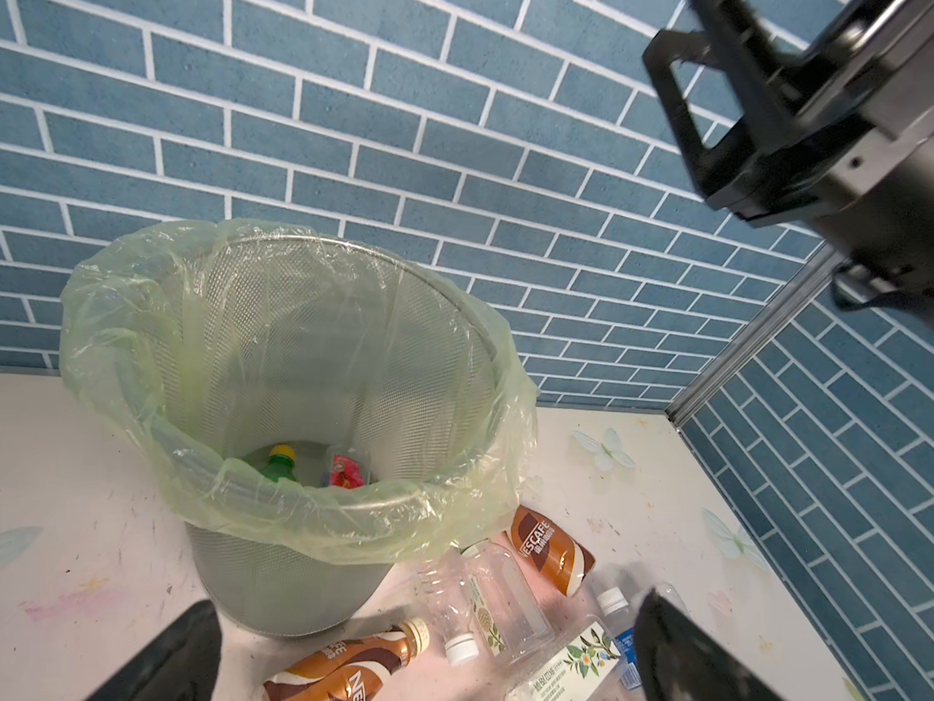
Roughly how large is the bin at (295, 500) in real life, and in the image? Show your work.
Real size ≈ 29.6 cm
Edges: (196, 220), (426, 559)
Apparent size = sqrt((426 - 196)^2 + (559 - 220)^2) = 410 px
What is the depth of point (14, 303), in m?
0.49
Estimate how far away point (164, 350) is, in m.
0.31
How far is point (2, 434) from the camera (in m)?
0.47
